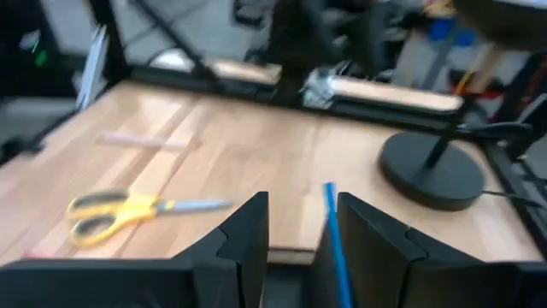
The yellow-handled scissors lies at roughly 13 inches from the camera.
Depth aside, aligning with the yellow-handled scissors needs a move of 9 inches left and 5 inches down.
